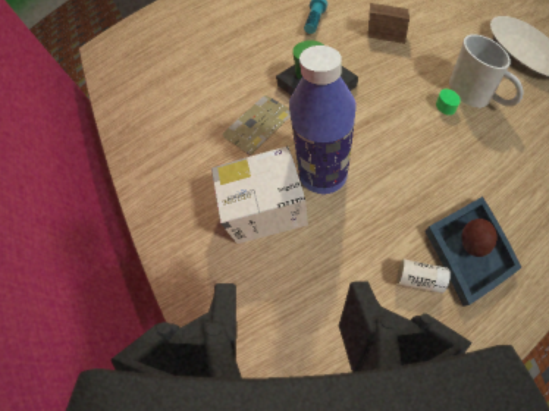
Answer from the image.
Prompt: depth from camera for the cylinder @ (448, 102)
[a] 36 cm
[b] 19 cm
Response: a

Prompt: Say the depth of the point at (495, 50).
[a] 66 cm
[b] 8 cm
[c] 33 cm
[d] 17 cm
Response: c

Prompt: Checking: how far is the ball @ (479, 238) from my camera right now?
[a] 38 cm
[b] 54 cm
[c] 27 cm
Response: c

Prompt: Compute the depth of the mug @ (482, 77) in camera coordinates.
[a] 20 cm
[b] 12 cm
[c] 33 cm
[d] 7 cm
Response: c

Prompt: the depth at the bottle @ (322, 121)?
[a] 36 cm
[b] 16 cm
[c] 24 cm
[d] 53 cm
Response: c

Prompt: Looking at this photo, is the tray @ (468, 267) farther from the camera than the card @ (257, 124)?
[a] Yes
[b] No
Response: b

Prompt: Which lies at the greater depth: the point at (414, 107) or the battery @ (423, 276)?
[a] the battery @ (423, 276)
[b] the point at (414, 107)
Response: b

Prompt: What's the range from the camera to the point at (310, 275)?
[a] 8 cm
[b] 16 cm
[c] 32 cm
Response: c

